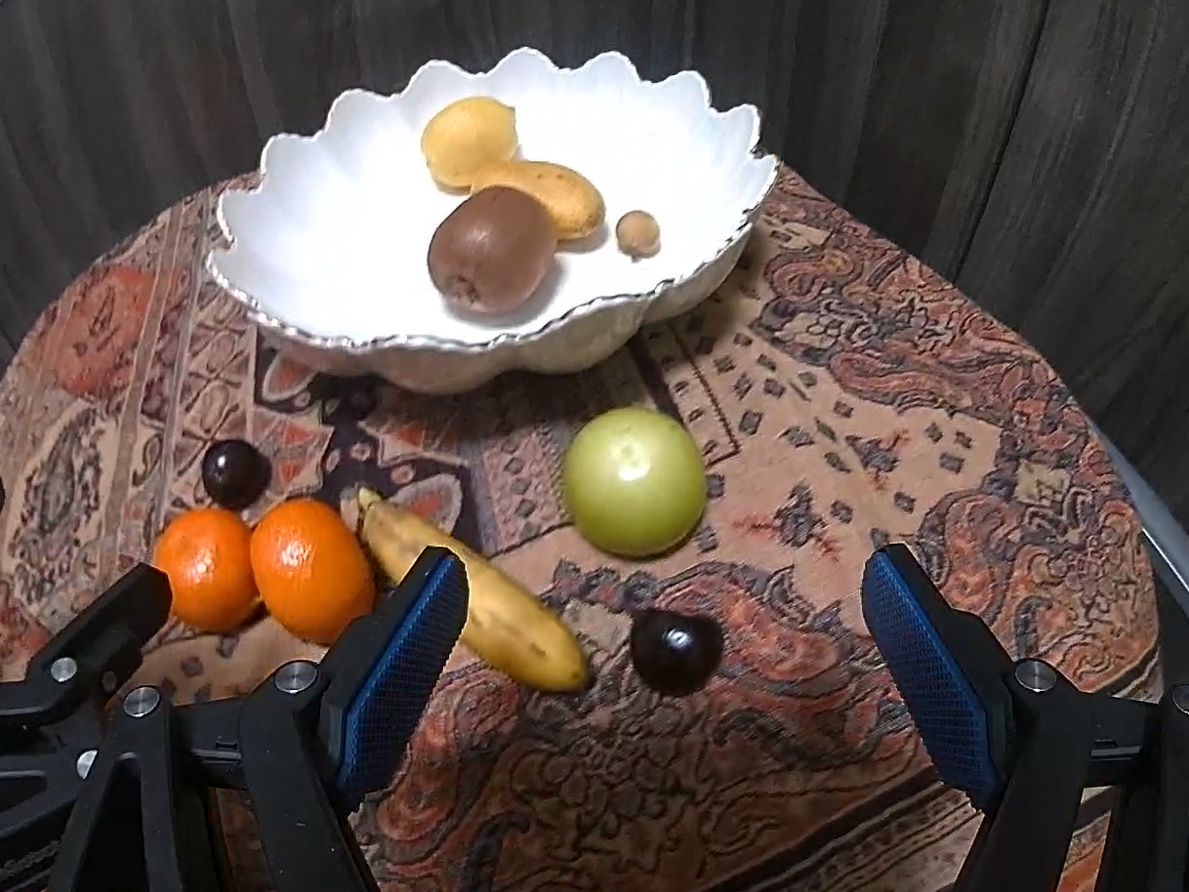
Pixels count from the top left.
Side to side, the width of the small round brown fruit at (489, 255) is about 6 centimeters.
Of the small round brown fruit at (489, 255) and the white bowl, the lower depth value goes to the small round brown fruit.
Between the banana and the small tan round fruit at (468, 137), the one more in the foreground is the banana.
